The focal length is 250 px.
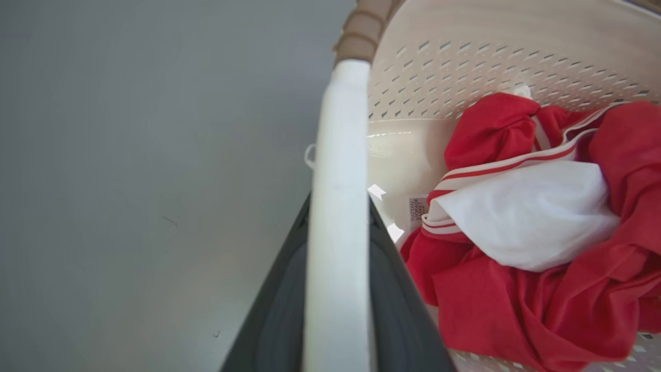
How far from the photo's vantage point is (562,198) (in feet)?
0.428

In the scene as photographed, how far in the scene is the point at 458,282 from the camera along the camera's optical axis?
0.158 metres

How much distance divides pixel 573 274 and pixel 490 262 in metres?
0.039

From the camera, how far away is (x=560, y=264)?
0.462 feet

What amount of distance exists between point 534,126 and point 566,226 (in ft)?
0.279

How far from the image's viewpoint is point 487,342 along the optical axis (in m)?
0.149

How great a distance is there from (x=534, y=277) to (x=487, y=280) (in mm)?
28

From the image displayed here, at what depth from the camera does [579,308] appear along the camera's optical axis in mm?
129

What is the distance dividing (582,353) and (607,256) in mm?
52

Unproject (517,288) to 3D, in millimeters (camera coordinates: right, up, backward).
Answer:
(113, -67, -147)

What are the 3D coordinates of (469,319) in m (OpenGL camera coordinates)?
(0.087, -0.089, -0.153)

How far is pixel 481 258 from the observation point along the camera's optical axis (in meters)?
0.154

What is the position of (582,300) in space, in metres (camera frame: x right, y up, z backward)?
(0.136, -0.067, -0.128)

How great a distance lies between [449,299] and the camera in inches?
6.29

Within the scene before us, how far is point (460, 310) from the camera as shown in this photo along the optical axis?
15.6 cm

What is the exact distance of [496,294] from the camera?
0.145 metres
